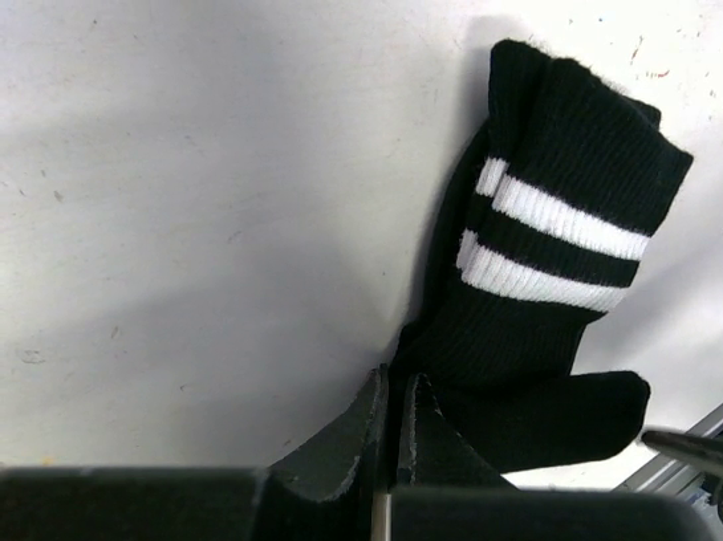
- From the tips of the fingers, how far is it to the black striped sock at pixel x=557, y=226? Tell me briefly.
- I'd put it at 6.1 centimeters.
